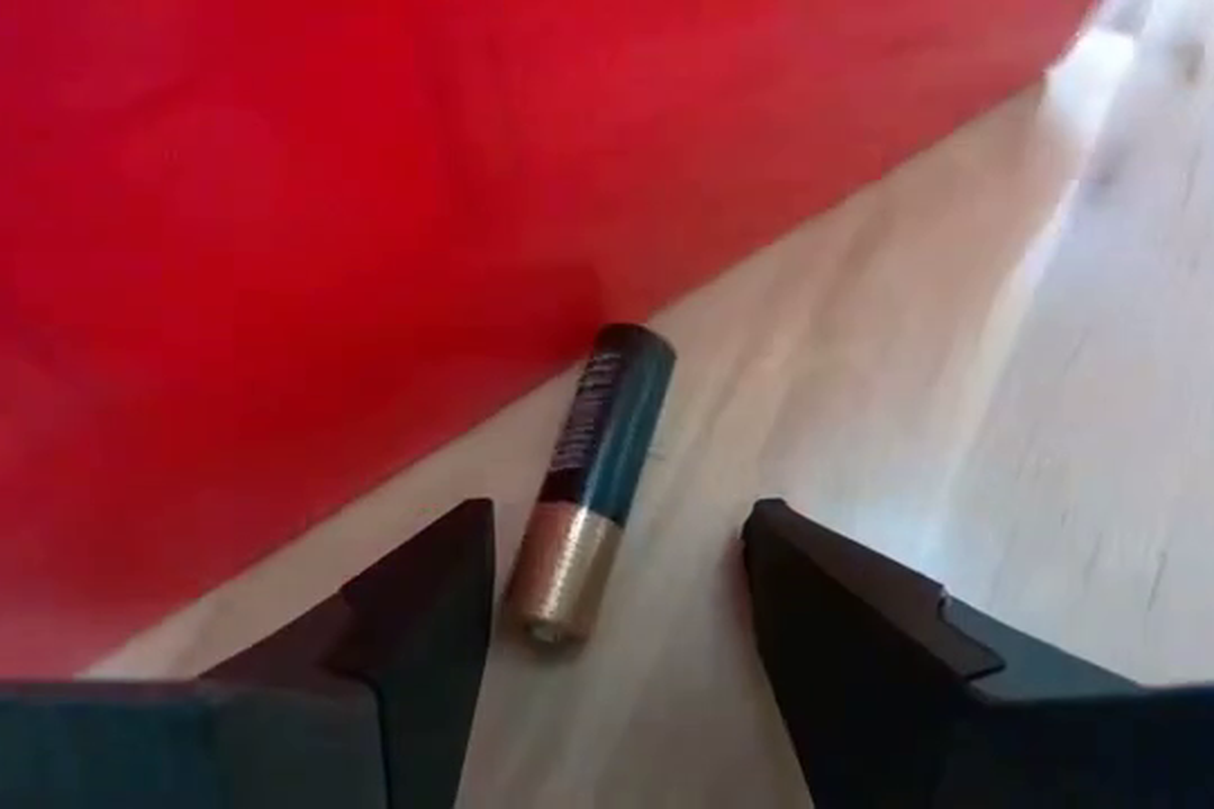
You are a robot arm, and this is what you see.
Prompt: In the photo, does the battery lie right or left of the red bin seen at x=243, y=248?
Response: right

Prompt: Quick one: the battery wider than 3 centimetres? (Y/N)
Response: N

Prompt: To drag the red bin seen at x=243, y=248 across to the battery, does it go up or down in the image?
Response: down

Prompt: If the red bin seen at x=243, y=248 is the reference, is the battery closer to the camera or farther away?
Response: farther

